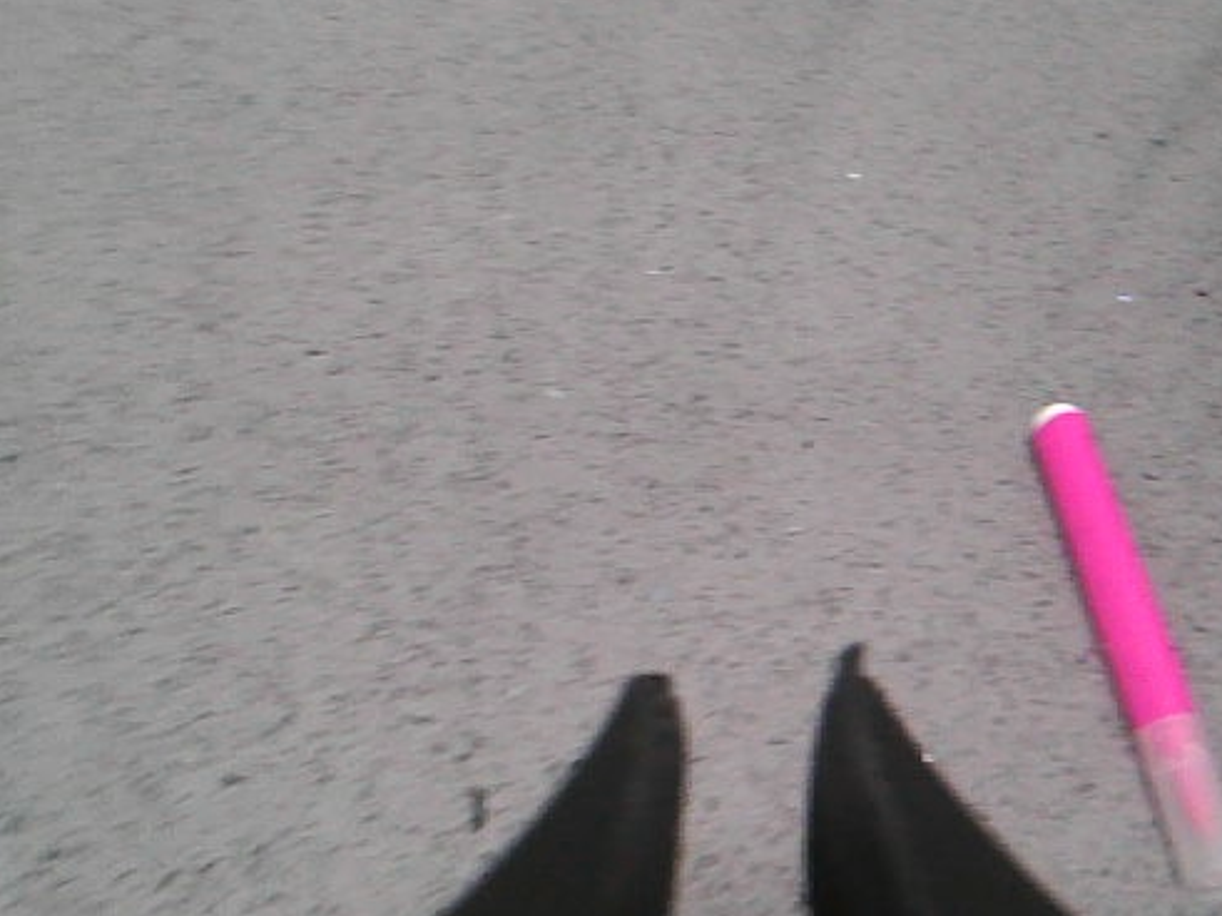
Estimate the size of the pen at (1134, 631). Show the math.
True size ≈ 12.9 cm
Edges: (1055, 403), (1221, 883)
Size in pixels = √((1221 - 1055)² + (883 - 403)²) = 508 px
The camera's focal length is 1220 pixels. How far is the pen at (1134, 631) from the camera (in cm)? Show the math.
Depth = focal length × true size / size in pixels = 1220 × 12.9 / 508 = 31.0 cm
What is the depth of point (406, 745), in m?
0.25
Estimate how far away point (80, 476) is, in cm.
28.3
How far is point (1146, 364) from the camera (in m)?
0.38
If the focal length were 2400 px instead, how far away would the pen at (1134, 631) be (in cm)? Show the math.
Depth = focal length × true size / size in pixels = 2400 × 12.9 / 508 = 60.9 cm
